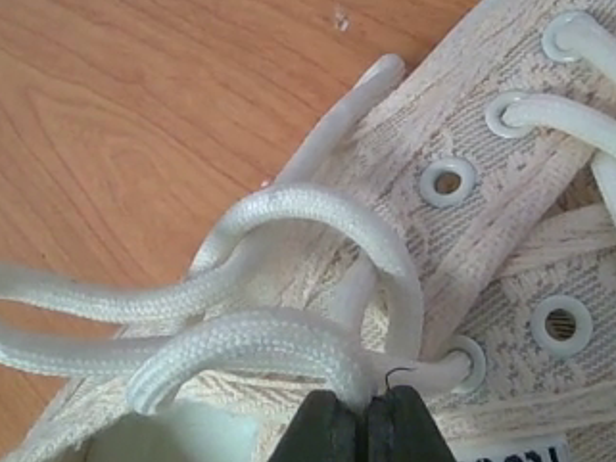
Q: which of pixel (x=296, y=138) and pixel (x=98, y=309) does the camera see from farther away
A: Pixel (x=296, y=138).
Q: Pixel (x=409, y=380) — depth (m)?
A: 0.100 meters.
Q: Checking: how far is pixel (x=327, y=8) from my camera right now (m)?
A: 0.206 meters.
